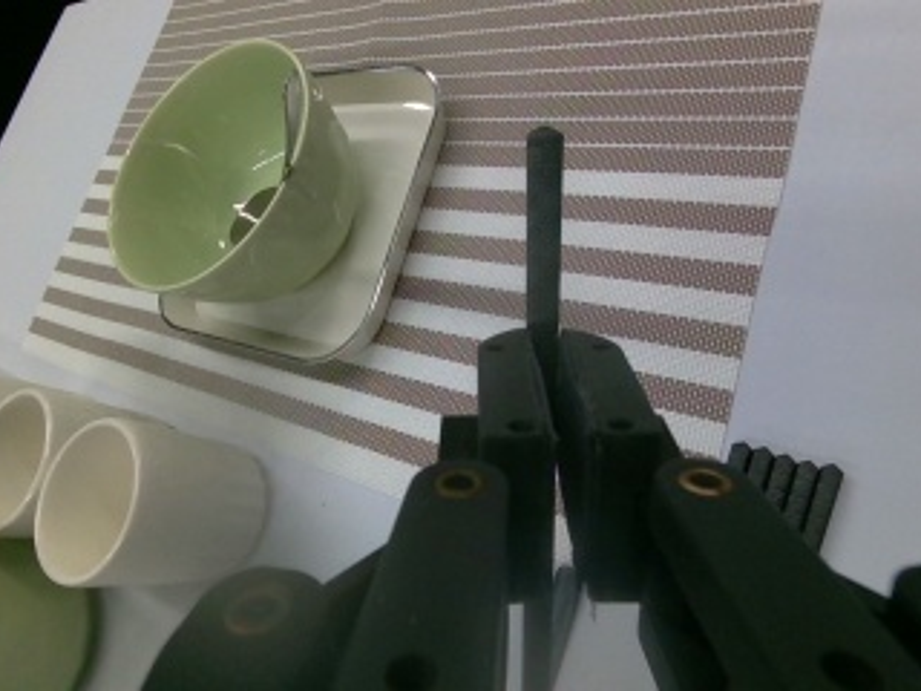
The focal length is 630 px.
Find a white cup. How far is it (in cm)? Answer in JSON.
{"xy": [151, 508], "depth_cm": 22.9}
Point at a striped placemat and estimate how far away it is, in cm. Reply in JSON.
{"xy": [666, 79], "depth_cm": 25.5}
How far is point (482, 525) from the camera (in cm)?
6.5
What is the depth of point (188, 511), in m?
0.243
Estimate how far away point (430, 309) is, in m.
0.275
